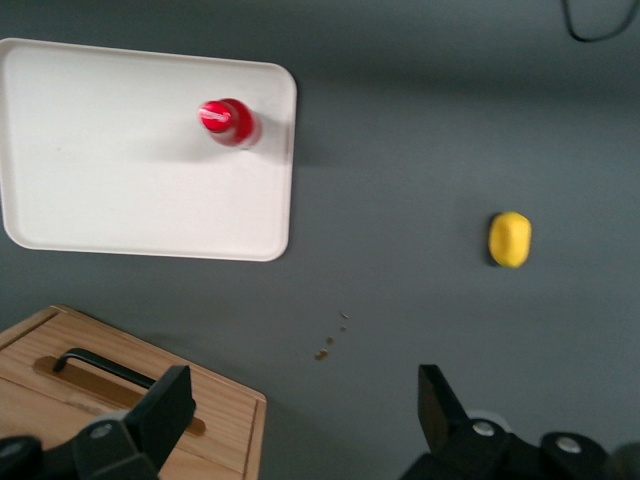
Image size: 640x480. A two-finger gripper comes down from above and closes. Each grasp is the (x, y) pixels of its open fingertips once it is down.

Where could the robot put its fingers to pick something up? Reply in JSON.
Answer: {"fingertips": [[482, 241], [531, 237]]}

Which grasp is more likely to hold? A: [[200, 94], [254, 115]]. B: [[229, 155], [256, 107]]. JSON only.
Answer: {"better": "A", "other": "slips"}

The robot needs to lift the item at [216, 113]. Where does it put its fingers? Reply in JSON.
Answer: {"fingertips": [[213, 146], [239, 96]]}

